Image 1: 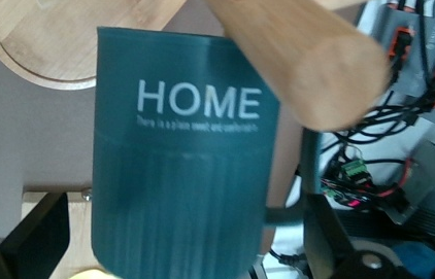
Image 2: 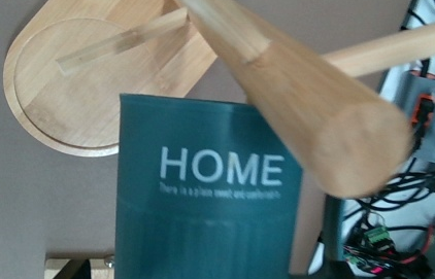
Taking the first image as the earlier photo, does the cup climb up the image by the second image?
no

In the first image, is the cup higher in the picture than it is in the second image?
yes

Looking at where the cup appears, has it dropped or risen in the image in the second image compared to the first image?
dropped

